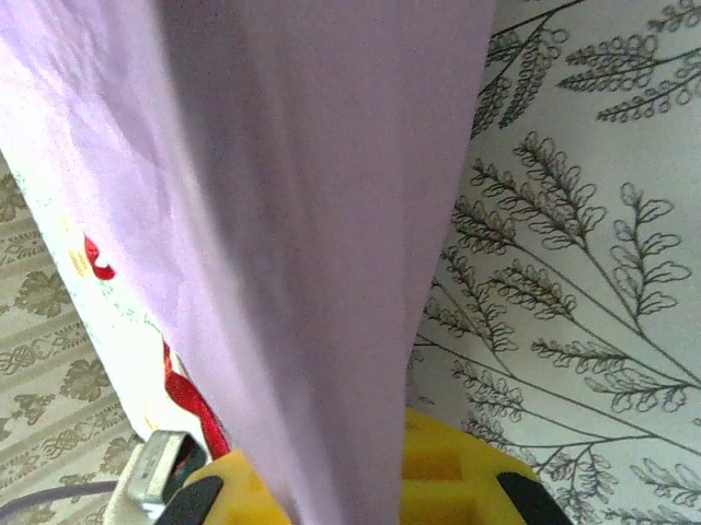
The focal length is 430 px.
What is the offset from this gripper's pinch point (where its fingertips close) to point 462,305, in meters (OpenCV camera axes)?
(0.024, -0.026, 0.006)

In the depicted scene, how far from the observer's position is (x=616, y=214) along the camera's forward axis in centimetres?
6.9

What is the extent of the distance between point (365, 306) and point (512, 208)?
0.119ft

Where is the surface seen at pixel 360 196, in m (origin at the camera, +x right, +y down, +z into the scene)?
(0.001, -0.010, 0.067)

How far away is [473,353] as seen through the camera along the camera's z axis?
102mm

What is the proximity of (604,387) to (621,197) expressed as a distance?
38mm

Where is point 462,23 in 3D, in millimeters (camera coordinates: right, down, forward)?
(18, -39, 69)

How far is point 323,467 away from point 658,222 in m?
0.06

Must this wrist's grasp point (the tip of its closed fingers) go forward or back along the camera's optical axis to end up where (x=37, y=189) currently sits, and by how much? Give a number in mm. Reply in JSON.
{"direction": "forward", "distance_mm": 340}

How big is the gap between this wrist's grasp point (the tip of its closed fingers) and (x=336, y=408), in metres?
0.03

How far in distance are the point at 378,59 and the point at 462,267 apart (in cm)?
4.8

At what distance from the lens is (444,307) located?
103 millimetres

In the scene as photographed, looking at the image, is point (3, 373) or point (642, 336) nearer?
point (642, 336)

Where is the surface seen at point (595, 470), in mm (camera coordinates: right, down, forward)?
(52, 45, 91)

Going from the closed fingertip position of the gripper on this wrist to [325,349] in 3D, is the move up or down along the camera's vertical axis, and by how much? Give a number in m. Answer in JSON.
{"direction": "up", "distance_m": 0.023}

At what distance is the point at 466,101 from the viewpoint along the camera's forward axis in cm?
7.4

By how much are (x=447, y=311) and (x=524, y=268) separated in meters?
0.02

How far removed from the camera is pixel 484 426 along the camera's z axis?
109 millimetres

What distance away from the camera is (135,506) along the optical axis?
24.7 cm

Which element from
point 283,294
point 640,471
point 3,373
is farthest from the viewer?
point 3,373

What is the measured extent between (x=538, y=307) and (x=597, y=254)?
17mm

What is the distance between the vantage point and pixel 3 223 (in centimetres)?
55.8

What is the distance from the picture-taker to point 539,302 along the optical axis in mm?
85

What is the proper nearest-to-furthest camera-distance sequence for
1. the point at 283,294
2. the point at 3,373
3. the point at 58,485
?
the point at 283,294, the point at 3,373, the point at 58,485

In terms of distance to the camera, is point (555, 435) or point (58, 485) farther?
point (58, 485)

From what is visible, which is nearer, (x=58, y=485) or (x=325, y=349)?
(x=325, y=349)

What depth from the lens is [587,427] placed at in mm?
88
